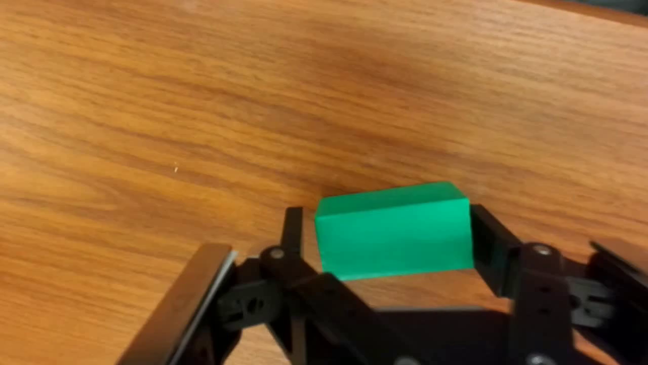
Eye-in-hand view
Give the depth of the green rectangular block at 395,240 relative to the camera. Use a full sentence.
The distance from the camera to the green rectangular block at 395,240 is 14.7 centimetres.
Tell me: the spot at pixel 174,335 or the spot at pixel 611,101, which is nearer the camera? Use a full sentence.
Checking the spot at pixel 174,335 against the spot at pixel 611,101, the one with less depth is the spot at pixel 174,335.
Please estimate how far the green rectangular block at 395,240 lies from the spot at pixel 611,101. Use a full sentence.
The 3D distance between the green rectangular block at 395,240 and the spot at pixel 611,101 comes to 12.0 centimetres.
